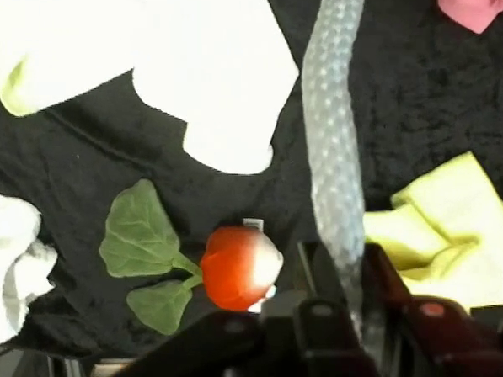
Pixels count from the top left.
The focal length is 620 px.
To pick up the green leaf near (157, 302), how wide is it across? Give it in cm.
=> 5.9 cm
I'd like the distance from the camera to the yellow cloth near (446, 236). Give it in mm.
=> 571 mm
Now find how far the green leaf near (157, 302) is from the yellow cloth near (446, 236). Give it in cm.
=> 30.8 cm
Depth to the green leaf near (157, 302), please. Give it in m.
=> 0.675 m
